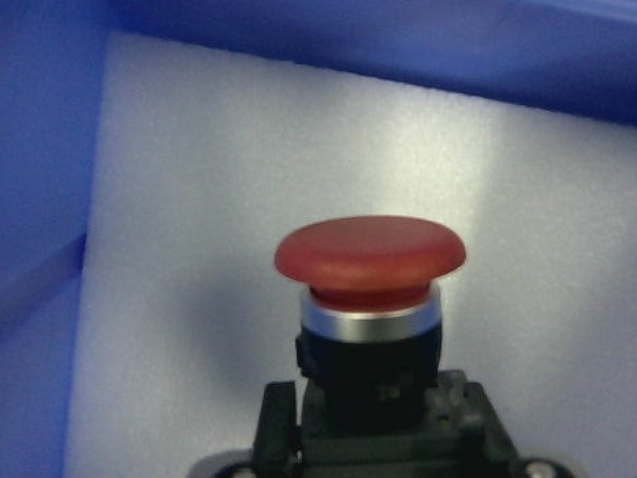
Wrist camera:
Q: How long do you think the red-capped black button near x=371, y=254 is?
A: around 40 millimetres
